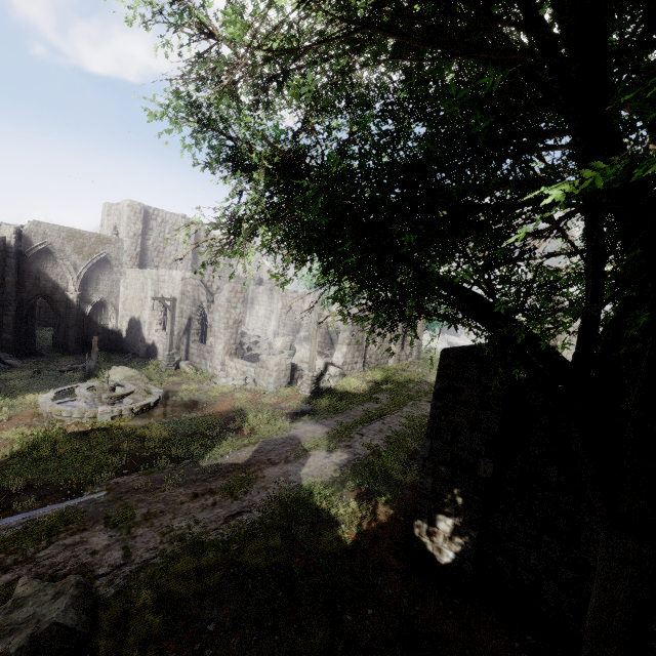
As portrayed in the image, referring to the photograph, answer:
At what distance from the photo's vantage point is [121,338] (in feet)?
97.7

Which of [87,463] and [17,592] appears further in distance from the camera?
[87,463]

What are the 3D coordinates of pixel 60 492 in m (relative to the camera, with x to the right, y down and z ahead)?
(-6.56, 4.04, 8.05)

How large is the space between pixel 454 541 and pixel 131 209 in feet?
109

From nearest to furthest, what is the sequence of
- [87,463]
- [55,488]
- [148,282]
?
[55,488] < [87,463] < [148,282]

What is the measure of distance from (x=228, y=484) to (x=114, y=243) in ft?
90.0

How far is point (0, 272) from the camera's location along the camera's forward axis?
863 inches

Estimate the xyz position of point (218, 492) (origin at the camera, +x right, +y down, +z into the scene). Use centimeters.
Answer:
(-286, 431, 860)

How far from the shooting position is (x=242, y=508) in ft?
26.3

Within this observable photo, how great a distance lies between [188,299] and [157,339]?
17.5ft

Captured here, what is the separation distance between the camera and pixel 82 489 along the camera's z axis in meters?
8.22

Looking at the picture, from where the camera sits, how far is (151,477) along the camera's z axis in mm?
8922

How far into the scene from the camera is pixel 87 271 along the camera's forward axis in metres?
27.1

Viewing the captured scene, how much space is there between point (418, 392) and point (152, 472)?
51.6ft

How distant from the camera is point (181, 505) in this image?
26.1ft

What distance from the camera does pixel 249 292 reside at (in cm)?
4069

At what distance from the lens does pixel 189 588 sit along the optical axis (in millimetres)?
5777

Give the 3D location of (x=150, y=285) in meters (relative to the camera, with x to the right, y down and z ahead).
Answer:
(-14.16, -3.39, 26.11)

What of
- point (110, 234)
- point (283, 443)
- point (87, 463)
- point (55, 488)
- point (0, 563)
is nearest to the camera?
point (0, 563)

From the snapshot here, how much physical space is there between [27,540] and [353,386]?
15931mm

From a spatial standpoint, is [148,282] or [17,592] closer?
[17,592]

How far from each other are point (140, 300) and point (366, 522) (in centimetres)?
2657

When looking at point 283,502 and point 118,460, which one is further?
point 118,460
